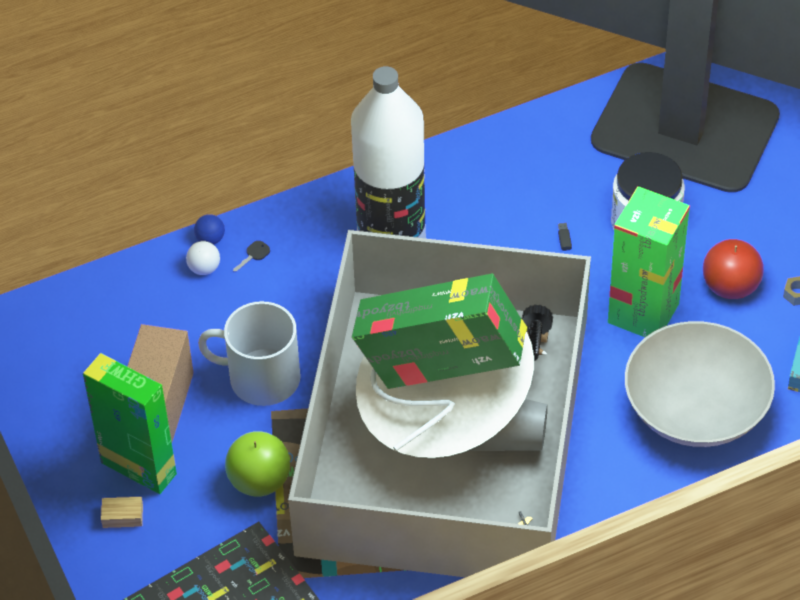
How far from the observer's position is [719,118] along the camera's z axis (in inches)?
131.30

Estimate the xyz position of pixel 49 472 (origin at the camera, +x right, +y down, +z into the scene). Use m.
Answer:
(-0.422, 0.208, 3.023)

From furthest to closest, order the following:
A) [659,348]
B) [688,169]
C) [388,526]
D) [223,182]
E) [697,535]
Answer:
[223,182], [688,169], [659,348], [388,526], [697,535]

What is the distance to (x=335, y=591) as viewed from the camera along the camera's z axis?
114.64 inches

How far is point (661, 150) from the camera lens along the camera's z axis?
330.3 centimetres

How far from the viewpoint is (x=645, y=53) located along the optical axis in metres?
4.542

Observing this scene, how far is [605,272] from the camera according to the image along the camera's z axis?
3192 mm

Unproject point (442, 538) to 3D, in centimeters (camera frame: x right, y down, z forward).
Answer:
(4.8, 27.2, 286.0)

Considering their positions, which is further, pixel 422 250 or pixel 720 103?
pixel 720 103

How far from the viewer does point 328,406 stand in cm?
305.3

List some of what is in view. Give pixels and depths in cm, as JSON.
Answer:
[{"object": "ball", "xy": [209, 229], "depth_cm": 320.4}]

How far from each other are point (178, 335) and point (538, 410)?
1.461 ft

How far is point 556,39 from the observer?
4.568m

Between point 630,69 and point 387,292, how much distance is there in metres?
0.500

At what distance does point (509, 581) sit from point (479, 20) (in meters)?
2.404

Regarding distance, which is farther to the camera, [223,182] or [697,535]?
[223,182]

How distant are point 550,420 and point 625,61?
1606 mm

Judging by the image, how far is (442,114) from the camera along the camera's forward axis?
4.462 metres
